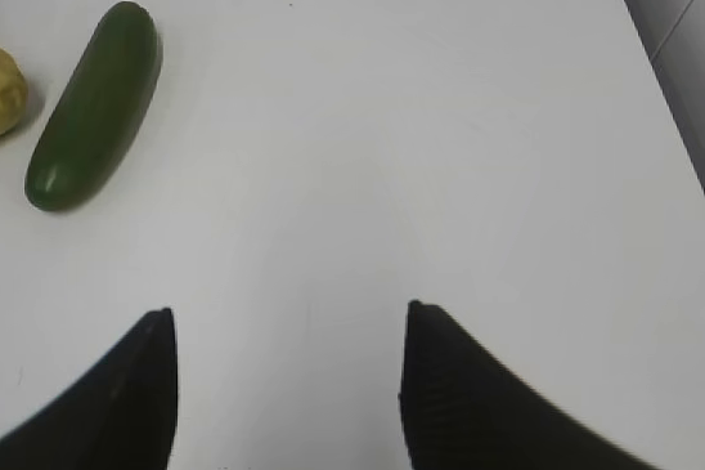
> To drag the cucumber toward the centre of the photo, which way should it be pulled, left or right?
right
> Suppose a fan blew on the cucumber from the side that faces away from the centre of the picture. Which way would it get pushed, left or right?
right
